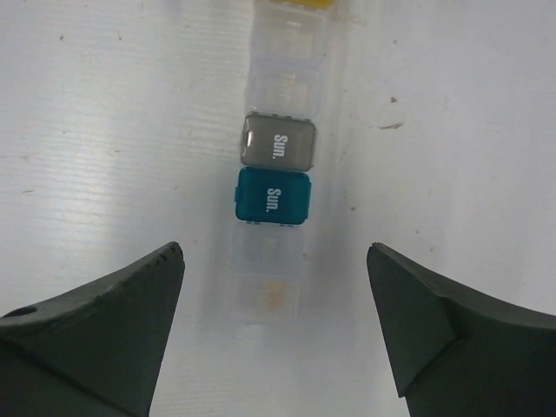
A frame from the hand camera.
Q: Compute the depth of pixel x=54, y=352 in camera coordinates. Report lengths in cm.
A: approx. 6.6cm
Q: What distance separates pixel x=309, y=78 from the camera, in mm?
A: approx. 200mm
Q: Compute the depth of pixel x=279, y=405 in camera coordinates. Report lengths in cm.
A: approx. 21.7cm
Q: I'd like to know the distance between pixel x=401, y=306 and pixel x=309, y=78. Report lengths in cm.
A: approx. 14.4cm
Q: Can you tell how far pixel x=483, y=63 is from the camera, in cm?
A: approx. 21.8cm
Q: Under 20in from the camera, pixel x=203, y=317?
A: yes
